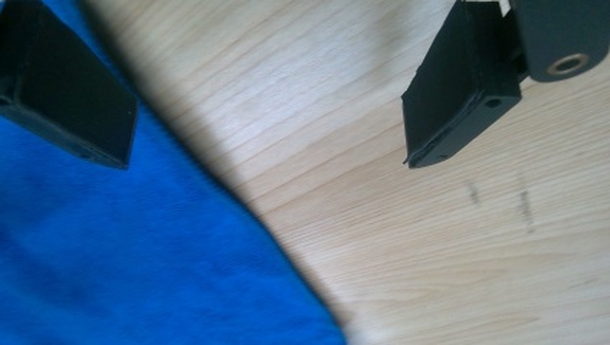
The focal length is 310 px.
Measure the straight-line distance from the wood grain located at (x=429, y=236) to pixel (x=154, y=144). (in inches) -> 5.8 inches.
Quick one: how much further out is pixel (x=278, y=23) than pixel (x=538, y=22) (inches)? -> 2.6 inches.
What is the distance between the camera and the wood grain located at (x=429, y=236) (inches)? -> 6.6 inches.
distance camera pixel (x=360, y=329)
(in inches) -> 8.6 inches.
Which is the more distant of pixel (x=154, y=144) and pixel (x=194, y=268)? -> Pixel (x=194, y=268).
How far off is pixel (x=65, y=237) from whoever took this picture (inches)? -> 7.2 inches.
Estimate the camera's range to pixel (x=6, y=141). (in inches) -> 5.8 inches.
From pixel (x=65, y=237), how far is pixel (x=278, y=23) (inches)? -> 7.0 inches.
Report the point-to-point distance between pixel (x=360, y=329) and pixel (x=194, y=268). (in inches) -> 4.8 inches.
